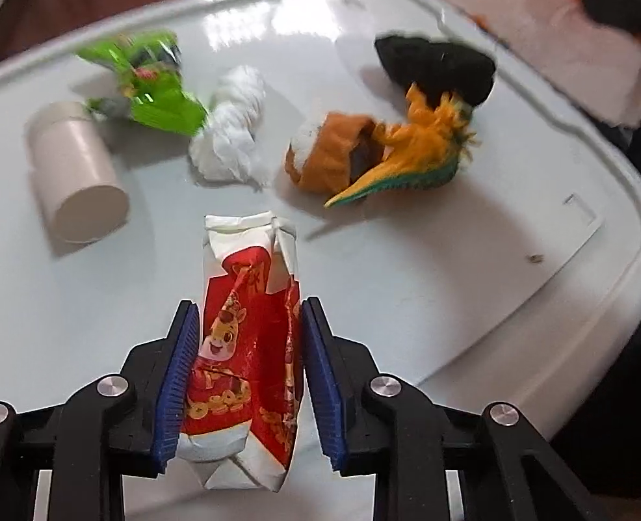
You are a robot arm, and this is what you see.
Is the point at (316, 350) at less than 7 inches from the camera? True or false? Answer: True
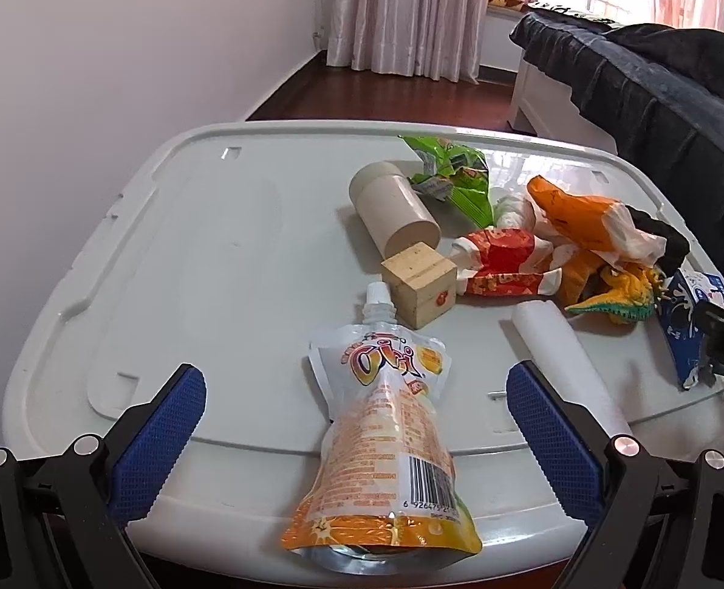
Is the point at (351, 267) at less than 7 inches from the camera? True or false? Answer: False
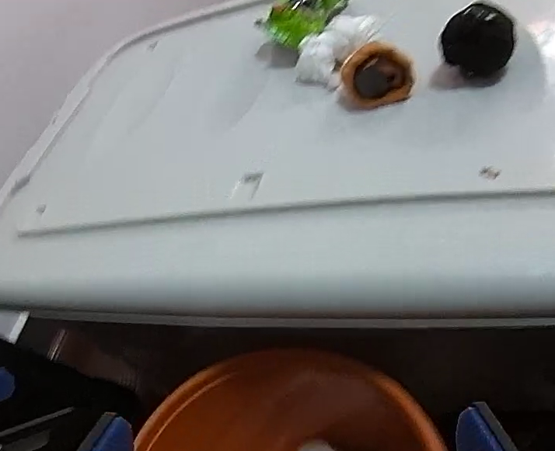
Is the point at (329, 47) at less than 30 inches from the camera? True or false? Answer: True
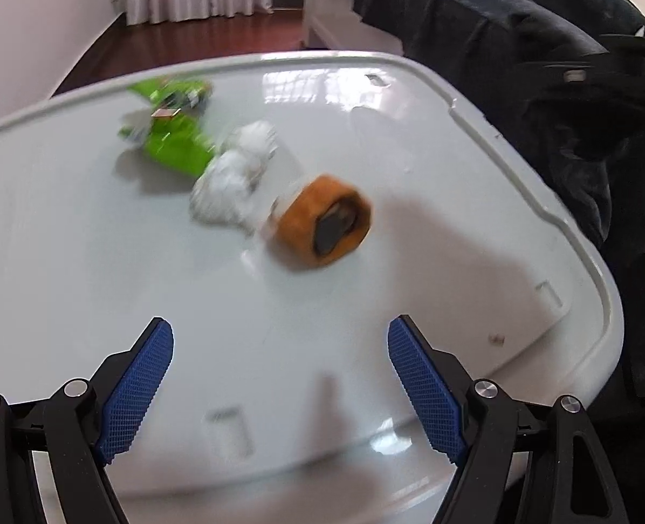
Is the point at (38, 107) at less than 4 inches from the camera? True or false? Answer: False
